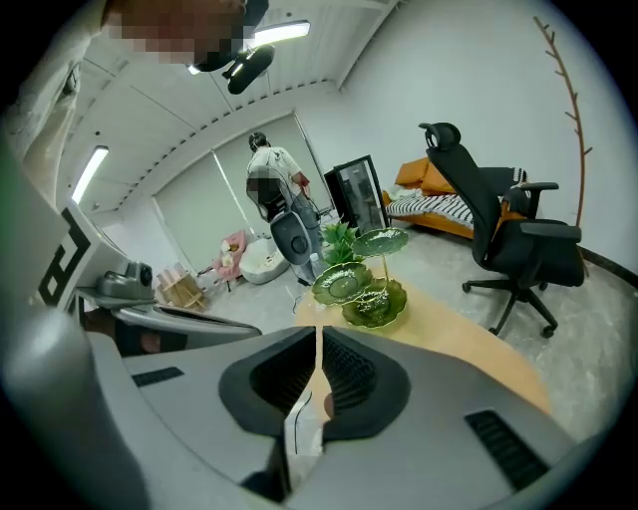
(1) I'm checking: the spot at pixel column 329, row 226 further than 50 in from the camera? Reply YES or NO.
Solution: NO
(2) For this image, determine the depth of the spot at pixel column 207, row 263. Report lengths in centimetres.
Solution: Roughly 298.5 cm
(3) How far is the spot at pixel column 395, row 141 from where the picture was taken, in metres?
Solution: Roughly 1.846 m
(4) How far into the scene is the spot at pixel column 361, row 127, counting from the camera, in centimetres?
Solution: Roughly 228.9 cm
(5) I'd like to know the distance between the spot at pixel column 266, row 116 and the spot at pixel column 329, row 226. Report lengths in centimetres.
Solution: Roughly 305.7 cm
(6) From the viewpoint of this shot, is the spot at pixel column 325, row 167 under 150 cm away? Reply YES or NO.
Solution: NO
